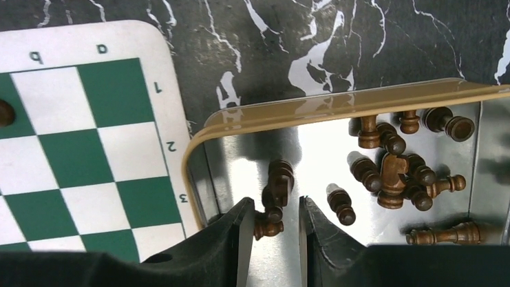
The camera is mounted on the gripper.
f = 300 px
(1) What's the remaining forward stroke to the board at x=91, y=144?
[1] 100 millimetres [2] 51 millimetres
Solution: [2] 51 millimetres
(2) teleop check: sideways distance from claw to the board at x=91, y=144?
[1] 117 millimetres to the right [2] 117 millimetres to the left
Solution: [2] 117 millimetres to the left
